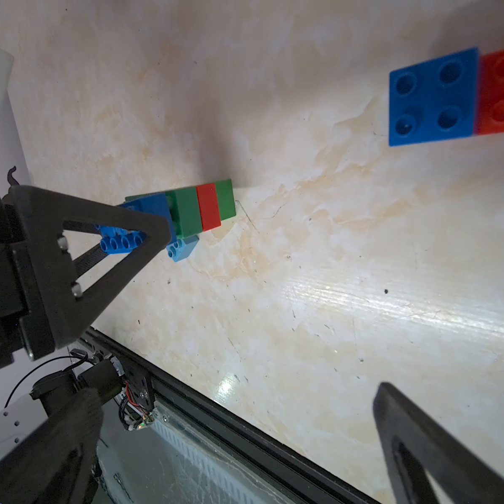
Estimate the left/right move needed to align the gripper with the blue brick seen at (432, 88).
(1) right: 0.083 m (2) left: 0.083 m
(1)
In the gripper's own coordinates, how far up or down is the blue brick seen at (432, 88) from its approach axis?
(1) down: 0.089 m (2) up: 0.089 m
(2)
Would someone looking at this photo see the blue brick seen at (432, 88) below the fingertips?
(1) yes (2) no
(2)
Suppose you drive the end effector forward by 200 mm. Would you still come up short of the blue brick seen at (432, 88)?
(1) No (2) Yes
(1)
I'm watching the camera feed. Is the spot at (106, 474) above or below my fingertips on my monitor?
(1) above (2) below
(2)
